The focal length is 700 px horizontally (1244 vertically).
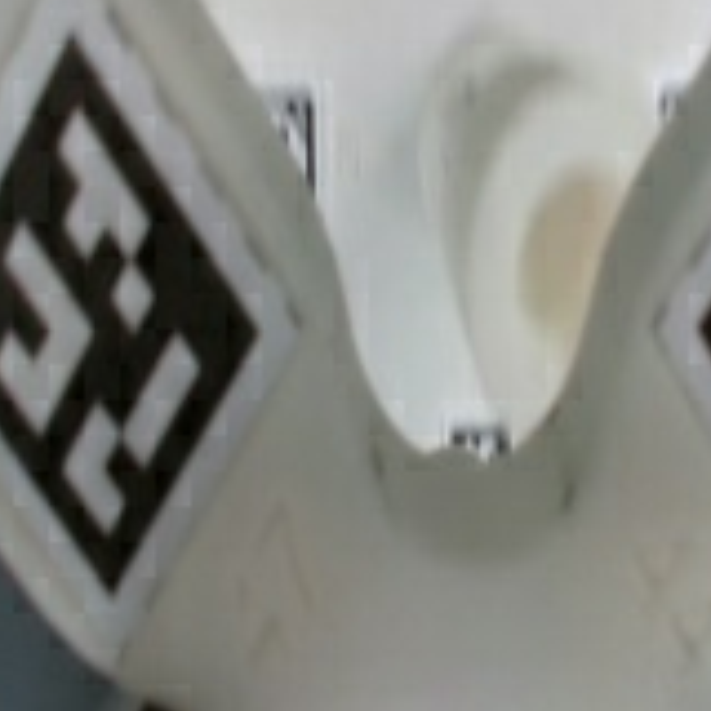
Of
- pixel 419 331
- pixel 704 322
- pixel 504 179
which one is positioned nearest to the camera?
pixel 704 322

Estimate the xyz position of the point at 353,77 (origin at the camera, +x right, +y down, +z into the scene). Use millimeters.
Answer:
(-1, -47, 208)

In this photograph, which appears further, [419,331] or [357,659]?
[419,331]

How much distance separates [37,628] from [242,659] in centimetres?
19.6

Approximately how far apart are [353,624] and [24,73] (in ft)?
0.130

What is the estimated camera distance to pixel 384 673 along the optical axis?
7.0cm

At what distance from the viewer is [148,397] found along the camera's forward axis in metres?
0.064

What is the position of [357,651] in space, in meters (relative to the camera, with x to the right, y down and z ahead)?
(0.000, 0.016, 0.070)

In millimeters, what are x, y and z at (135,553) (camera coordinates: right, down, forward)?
(-20, 10, 67)

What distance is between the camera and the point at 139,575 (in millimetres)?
68

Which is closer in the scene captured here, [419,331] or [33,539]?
[33,539]

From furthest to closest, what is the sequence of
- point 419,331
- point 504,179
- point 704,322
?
point 419,331 > point 504,179 > point 704,322

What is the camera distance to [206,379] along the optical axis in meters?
0.063

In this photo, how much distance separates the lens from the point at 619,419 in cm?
6.2

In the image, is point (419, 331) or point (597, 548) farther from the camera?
point (419, 331)

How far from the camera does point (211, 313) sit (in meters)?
0.062

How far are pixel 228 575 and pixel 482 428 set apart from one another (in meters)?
0.167

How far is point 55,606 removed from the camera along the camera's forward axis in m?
0.069

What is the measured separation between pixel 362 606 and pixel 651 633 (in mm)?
28

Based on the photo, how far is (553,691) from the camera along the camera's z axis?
2.72 inches

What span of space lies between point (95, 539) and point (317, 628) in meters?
0.021

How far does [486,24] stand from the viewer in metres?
0.206
